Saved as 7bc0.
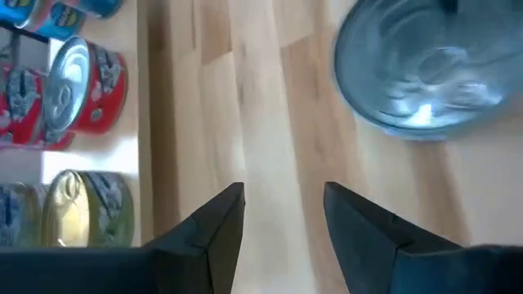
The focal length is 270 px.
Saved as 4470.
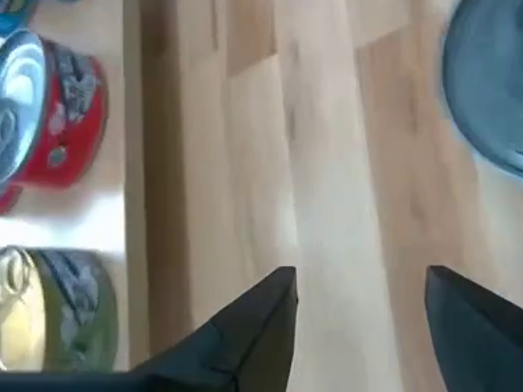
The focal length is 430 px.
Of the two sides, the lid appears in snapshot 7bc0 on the left.
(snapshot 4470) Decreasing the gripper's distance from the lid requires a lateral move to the left.
